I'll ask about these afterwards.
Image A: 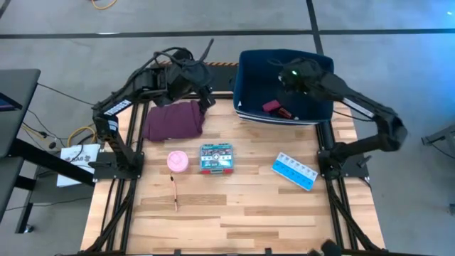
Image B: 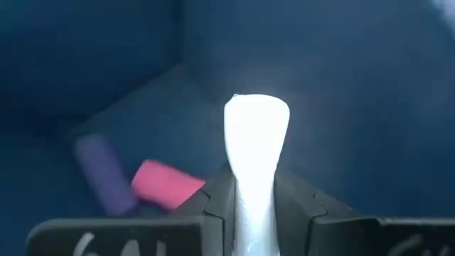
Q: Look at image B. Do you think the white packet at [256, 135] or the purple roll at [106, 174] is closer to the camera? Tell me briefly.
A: The nearer one is the white packet.
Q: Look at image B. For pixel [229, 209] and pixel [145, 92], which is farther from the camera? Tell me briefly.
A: Pixel [145, 92], it's more distant.
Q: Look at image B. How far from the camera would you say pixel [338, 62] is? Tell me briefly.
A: 17.1 centimeters from the camera.
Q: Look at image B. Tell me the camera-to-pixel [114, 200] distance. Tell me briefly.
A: That's 26.8 centimeters.
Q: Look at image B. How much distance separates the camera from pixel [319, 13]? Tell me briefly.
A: It's roughly 15.9 centimeters from the lens.
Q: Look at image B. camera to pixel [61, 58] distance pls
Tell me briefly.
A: The camera is 20.8 centimeters from pixel [61, 58].
